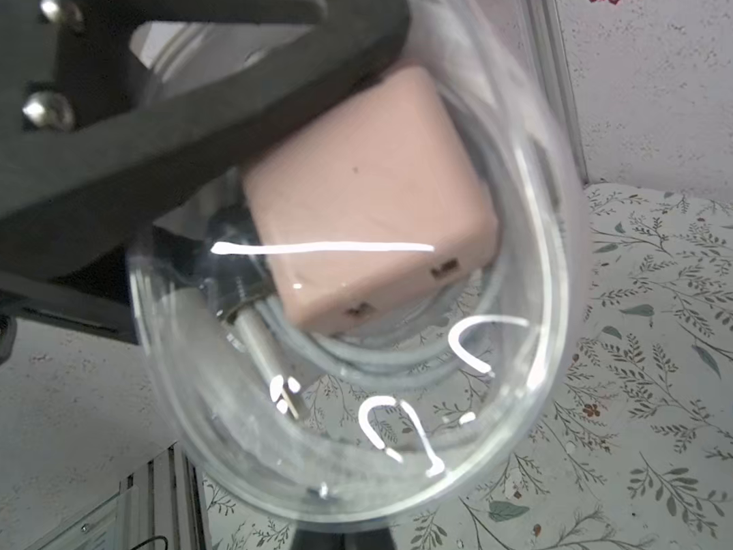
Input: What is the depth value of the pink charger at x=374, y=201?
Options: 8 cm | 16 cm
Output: 8 cm
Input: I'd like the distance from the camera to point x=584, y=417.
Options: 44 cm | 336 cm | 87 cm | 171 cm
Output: 44 cm
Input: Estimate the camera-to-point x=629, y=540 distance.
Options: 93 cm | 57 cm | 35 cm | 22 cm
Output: 35 cm
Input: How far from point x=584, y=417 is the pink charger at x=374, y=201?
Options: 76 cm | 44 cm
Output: 44 cm
